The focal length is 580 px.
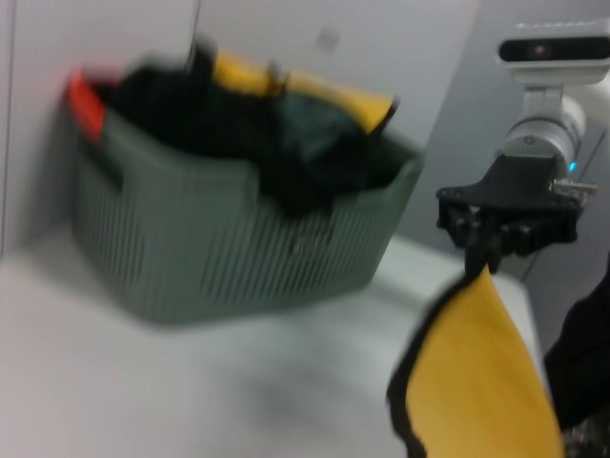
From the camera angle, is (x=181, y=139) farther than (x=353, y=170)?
No

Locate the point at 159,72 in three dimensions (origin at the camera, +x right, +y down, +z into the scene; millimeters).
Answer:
(-138, -158, 578)

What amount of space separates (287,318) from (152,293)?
158 millimetres

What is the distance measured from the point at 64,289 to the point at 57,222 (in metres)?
0.115

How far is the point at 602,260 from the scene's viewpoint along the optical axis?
1501mm

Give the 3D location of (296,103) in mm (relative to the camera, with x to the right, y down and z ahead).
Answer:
(-2, -142, 643)

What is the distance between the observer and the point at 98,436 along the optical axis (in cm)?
41.9

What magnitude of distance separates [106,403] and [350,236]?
30.9cm

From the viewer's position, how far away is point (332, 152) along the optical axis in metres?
0.636

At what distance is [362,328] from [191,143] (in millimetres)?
285

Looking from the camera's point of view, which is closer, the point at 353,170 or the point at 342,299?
the point at 353,170

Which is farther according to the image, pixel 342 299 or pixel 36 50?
pixel 342 299

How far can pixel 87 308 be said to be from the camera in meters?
0.538

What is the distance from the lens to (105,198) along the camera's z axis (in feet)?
1.823

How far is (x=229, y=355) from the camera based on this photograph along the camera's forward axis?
0.541 metres

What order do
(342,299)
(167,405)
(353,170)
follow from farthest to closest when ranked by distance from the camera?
(342,299), (353,170), (167,405)

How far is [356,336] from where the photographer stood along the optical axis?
0.633 meters

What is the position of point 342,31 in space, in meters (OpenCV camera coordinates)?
(0.064, -0.292, 0.854)

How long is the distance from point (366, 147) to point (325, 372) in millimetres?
253

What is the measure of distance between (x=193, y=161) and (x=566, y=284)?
54.43 inches

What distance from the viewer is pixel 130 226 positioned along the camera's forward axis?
0.526 meters

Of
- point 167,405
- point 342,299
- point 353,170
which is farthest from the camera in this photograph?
point 342,299

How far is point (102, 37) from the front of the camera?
63.1 cm
